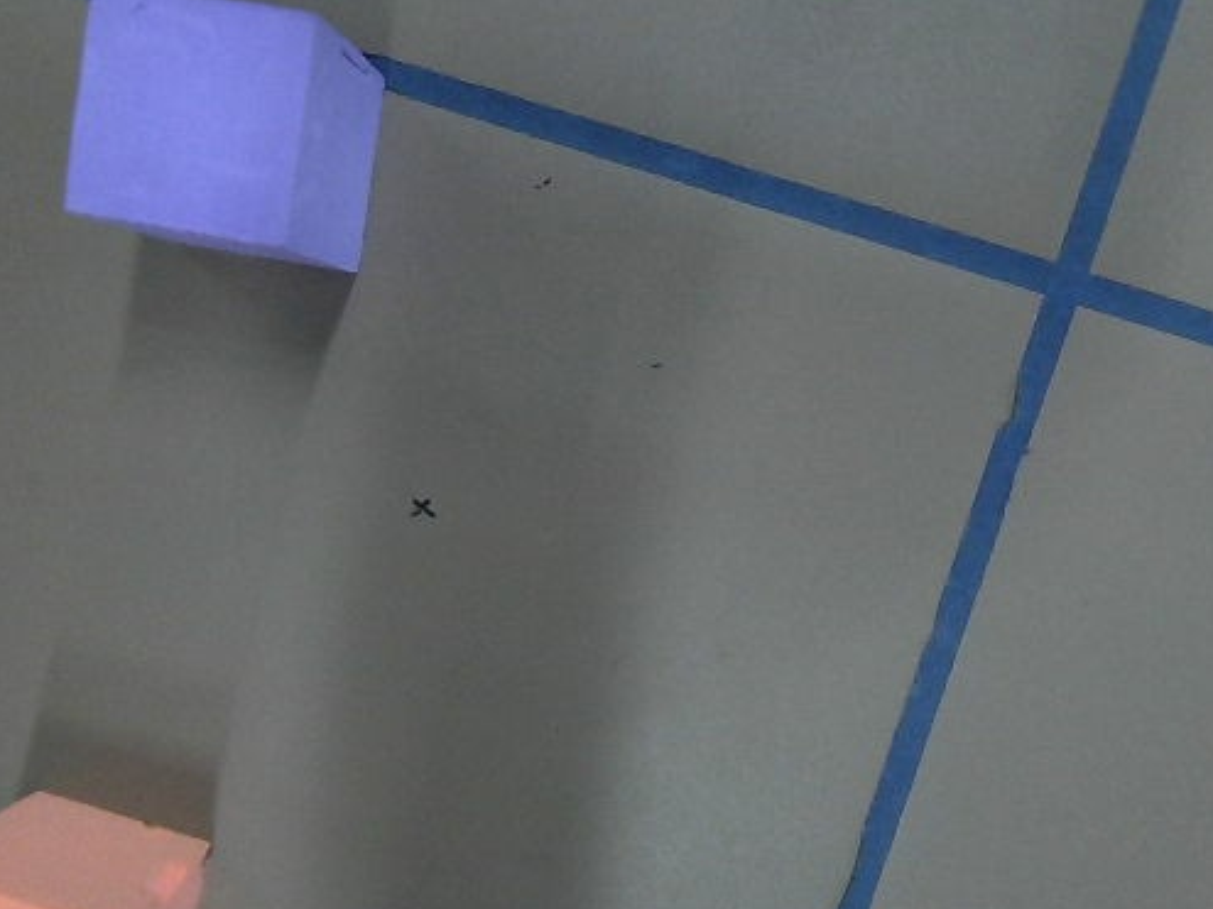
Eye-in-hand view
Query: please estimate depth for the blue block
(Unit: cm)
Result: About 29.1 centimeters
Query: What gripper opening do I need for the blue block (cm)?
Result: About 7.9 centimeters
